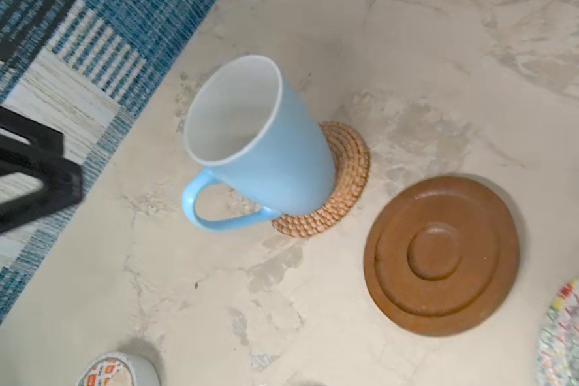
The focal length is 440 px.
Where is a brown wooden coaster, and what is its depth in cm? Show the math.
Pixel: (443, 242)
Endpoints: (385, 313), (499, 198)
Span in the image = √((499 − 385)² + (313 − 198)²) = 162 px
True span ≈ 10.9 cm
Distance = focal length × true span ÷ span in the image = 440 × 10.9 ÷ 162 = 29.6 cm
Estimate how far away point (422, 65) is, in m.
0.39
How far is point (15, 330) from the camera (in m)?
0.53
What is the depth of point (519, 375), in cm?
27.0
